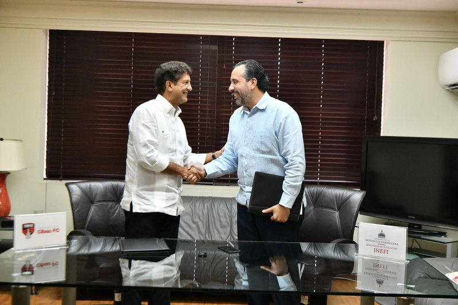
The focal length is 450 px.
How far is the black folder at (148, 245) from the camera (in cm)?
204.3
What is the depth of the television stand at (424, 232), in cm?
384.8
